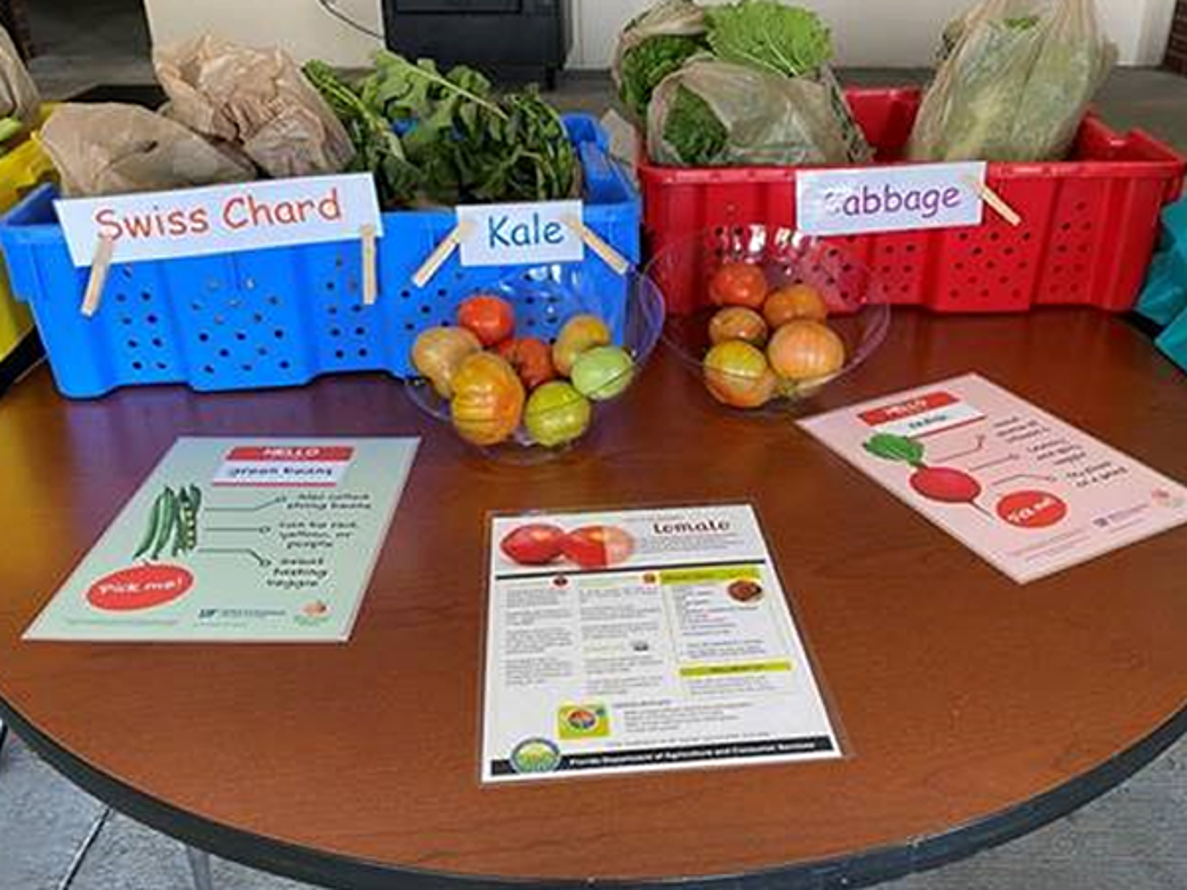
I'd like the real length of the bowl of tomatoes at x=537, y=360, please.

About 0.26 metres.

How broad is the tomato at x=487, y=400?

About 0.07 metres.

Depth to the leafy green bunch at x=452, y=135, please.

About 1.90 metres.

which of the tomato at x=487, y=400 and the white plastic bag at x=742, y=119 does the camera see from farther away

The white plastic bag.

